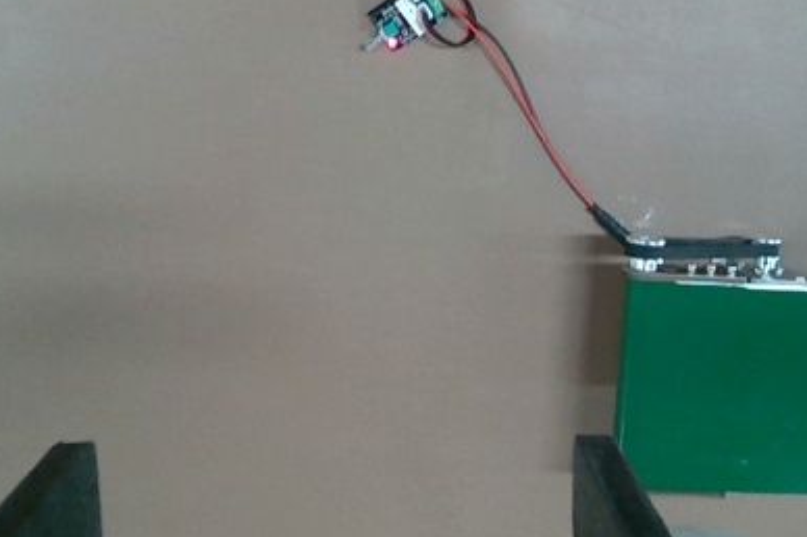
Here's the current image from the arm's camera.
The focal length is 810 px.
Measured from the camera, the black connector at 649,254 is 0.553 m away.
